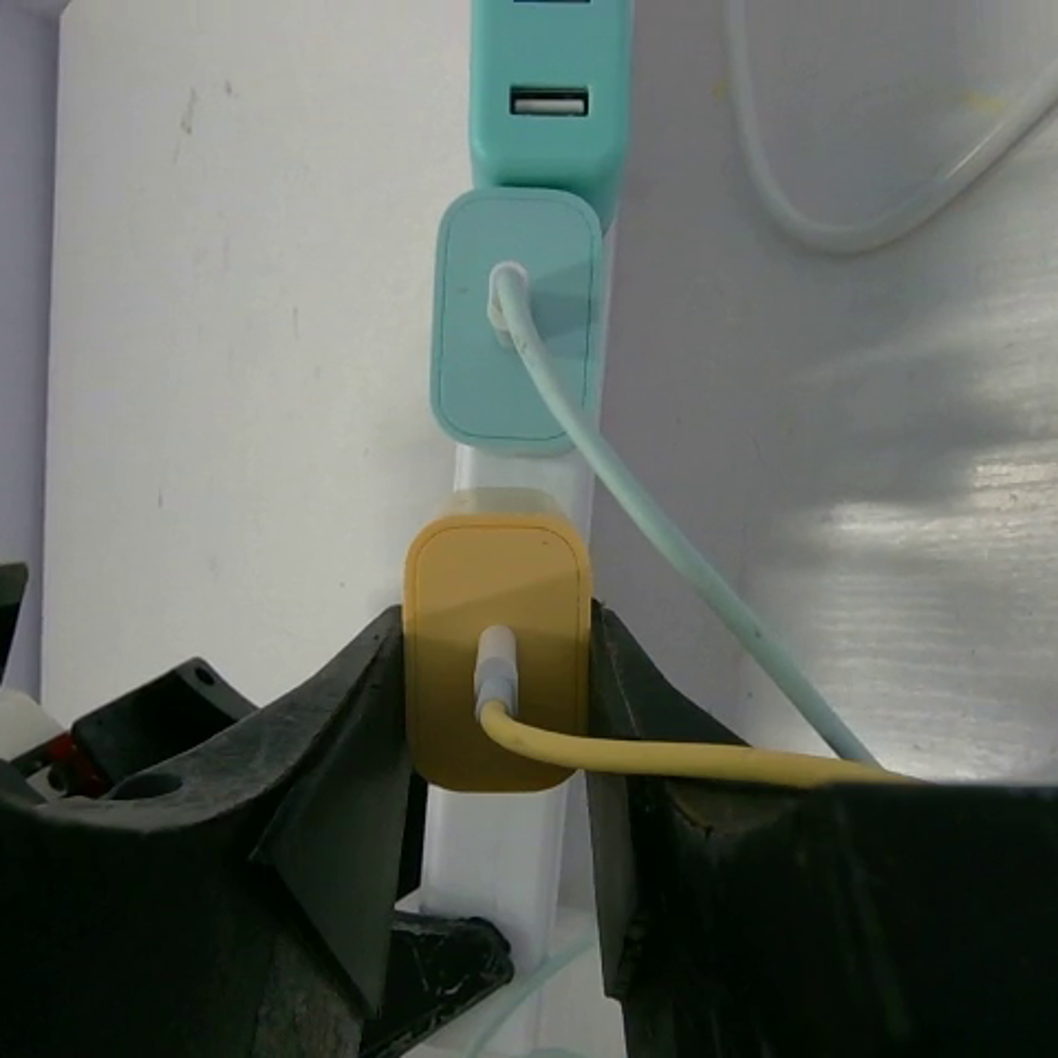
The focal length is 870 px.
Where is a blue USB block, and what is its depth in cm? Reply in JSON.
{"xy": [549, 60], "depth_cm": 13.3}
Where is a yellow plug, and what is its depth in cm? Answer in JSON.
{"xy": [505, 563], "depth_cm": 12.8}
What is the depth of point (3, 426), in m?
0.646
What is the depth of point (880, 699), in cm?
19.5
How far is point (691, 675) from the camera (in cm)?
23.2
